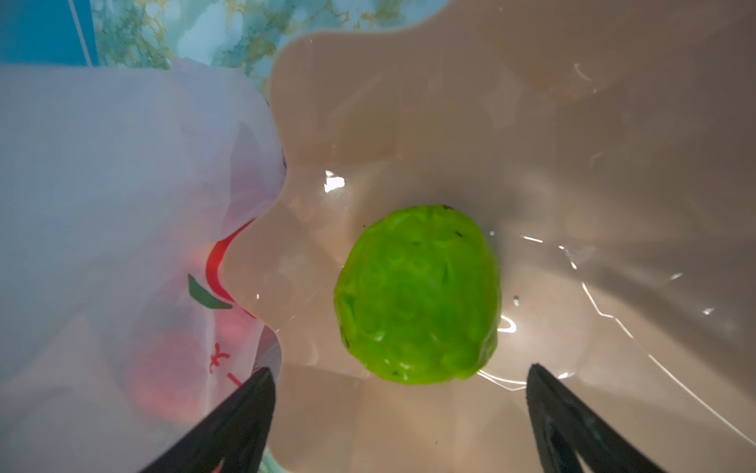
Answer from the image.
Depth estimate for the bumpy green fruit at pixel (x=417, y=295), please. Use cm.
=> Approx. 8.8 cm.
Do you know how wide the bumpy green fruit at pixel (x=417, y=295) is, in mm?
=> Approx. 65 mm.
